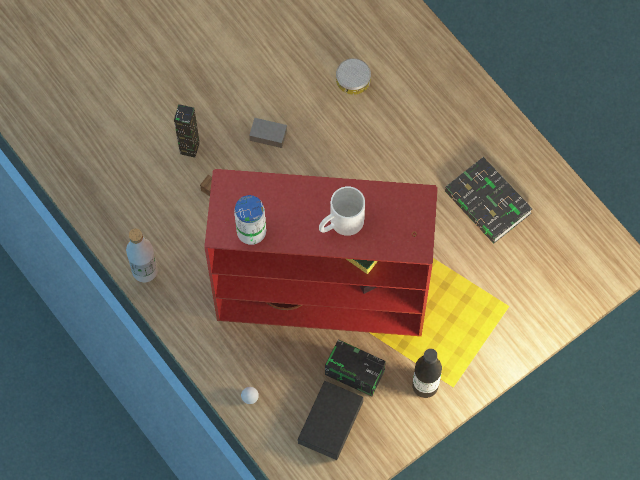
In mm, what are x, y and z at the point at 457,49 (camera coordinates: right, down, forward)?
(337, -466, 4595)

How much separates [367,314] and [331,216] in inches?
22.41

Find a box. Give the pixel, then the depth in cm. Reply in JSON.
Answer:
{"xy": [330, 420], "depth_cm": 421.8}

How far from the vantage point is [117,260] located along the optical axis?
440.1cm

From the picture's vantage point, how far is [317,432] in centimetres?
420.8

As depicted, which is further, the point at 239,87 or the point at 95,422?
the point at 95,422

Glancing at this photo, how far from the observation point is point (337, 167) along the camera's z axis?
14.711ft

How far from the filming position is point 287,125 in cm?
452.4

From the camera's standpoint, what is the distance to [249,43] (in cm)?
460.3

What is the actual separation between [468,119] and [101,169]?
890 millimetres

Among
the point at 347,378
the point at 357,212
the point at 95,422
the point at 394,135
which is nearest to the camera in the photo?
the point at 357,212

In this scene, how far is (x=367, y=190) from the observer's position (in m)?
3.937

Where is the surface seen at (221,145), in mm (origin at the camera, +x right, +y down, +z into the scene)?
(-236, -227, 4505)

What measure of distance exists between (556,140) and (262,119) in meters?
1.275

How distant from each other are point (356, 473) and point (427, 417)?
208 mm

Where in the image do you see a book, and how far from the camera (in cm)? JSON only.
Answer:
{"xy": [488, 200], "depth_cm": 442.0}

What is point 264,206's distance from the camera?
3.925 meters

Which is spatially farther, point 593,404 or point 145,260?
point 593,404

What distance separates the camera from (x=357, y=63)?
14.906ft
